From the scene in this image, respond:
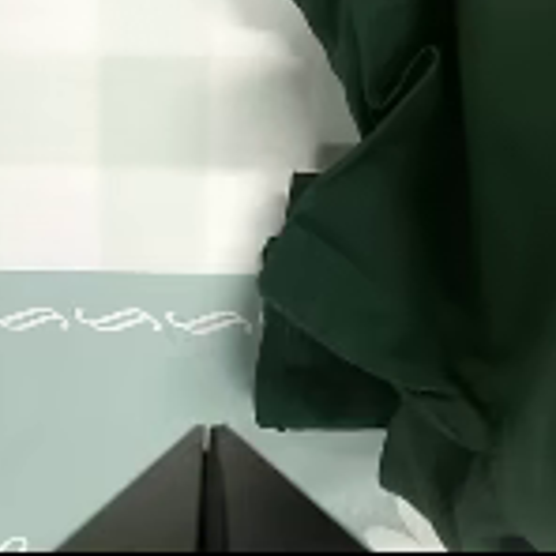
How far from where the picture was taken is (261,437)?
0.353 m

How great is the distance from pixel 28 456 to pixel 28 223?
0.099 metres

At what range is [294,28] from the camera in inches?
12.40

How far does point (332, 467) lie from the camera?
359mm

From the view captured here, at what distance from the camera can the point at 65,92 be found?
31.2cm

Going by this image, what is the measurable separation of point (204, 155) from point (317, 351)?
8.5cm

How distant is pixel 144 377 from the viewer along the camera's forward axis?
1.126ft

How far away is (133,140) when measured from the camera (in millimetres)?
318

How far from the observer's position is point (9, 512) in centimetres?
35.5

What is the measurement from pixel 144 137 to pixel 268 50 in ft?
0.181

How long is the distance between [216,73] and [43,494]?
0.610 ft

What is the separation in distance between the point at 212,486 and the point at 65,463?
0.201m

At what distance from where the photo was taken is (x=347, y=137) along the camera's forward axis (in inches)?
12.77

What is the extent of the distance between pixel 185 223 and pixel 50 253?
0.177 ft

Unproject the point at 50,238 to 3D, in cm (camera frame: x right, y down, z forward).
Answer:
(-8.7, -1.5, 32.5)

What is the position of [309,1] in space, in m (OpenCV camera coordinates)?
(0.010, -0.092, 0.290)

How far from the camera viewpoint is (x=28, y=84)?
31.0 centimetres

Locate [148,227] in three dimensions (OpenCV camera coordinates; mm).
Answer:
(-50, -19, 327)
